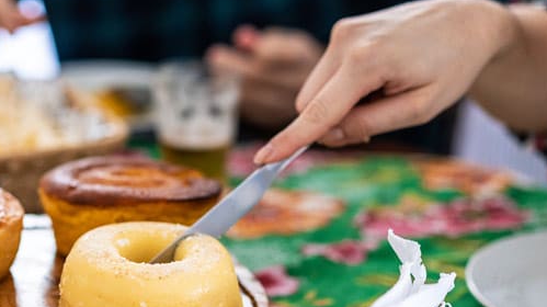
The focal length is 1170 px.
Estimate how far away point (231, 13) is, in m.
1.600
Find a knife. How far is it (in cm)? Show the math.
Location: (231, 205)
Endpoints: (151, 263), (308, 146)
Apparent size = √((308 − 151)² + (263 − 146)²) = 196 px
Actual size ≈ 13.2 cm
Distance = focal length × actual size ÷ apparent size = 1170 × 13.2 ÷ 196 = 78.8 cm
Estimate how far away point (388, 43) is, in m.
0.793
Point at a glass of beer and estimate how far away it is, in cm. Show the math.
Location: (195, 115)
Endpoints: (186, 61), (207, 175)
Apparent size = √((207 − 186)² + (175 − 61)²) = 116 px
Actual size ≈ 11.0 cm
Distance = focal length × actual size ÷ apparent size = 1170 × 11.0 ÷ 116 = 110.9 cm
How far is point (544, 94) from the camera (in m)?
0.999
